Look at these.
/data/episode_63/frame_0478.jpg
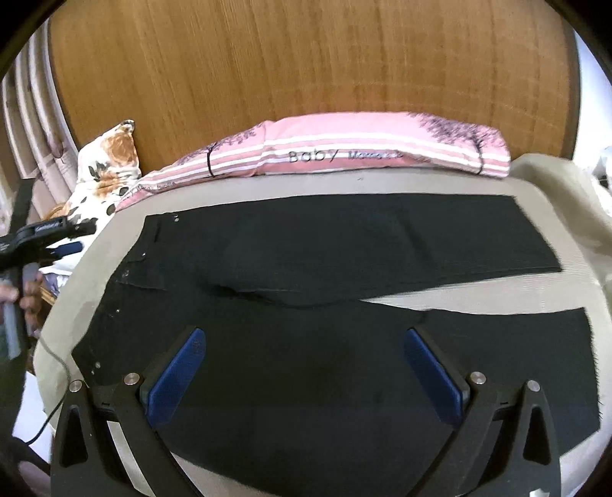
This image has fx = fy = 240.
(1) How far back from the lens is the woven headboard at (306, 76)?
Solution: 0.448 meters
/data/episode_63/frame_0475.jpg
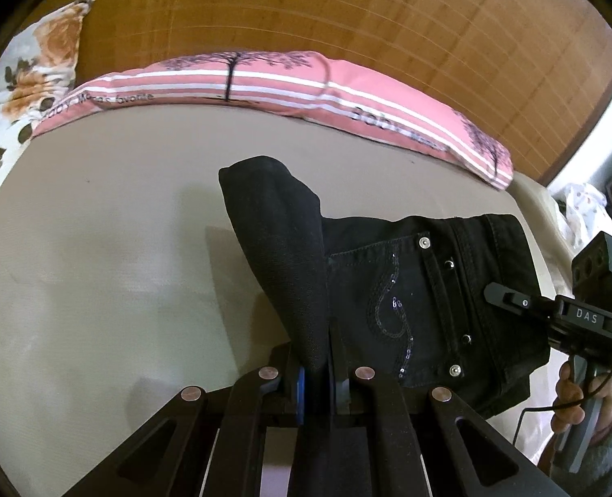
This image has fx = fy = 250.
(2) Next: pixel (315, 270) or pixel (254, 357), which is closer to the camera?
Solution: Pixel (315, 270)
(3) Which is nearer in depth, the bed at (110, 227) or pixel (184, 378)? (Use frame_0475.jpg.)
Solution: Pixel (184, 378)
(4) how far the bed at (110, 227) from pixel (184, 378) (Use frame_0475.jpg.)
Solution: 0.159 meters
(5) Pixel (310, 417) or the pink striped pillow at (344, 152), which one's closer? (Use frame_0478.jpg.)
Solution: Pixel (310, 417)
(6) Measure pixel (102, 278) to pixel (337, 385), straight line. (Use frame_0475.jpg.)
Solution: 0.211 meters
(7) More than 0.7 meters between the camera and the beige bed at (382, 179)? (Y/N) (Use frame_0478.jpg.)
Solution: N
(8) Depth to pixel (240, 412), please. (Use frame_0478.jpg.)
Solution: 0.177 meters
